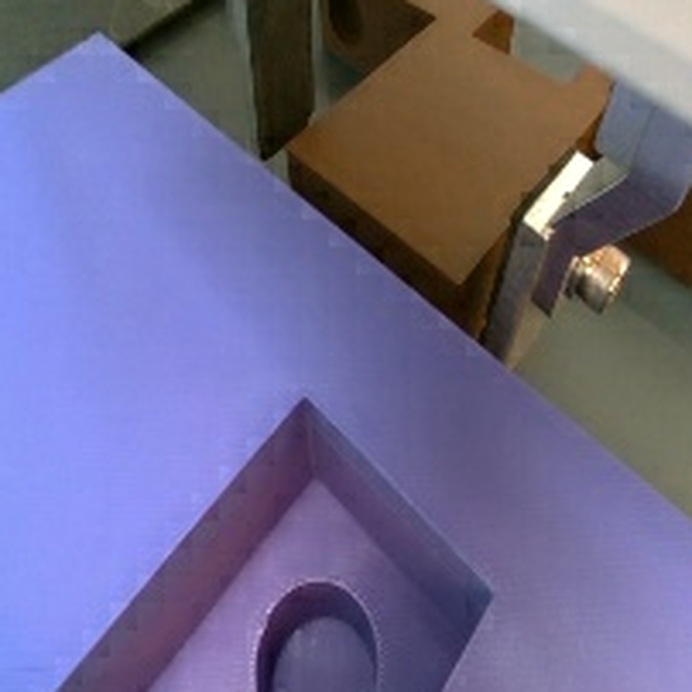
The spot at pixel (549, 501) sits 7.1 cm from the camera.
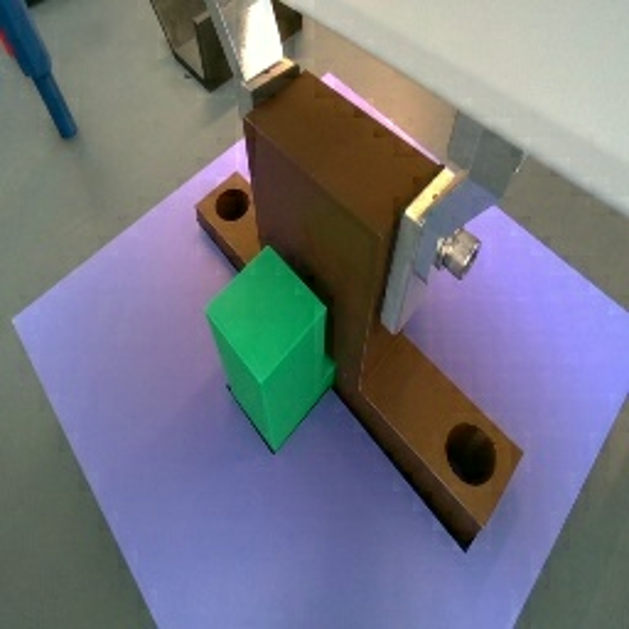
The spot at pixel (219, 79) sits 35.5 cm from the camera.
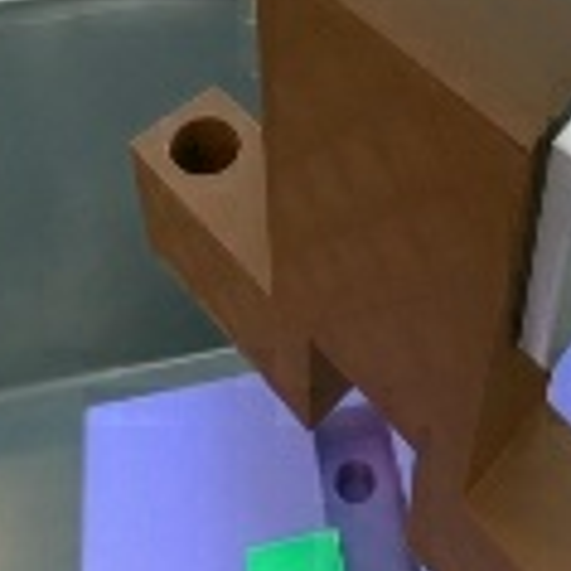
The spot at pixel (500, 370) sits 13.3 cm from the camera.
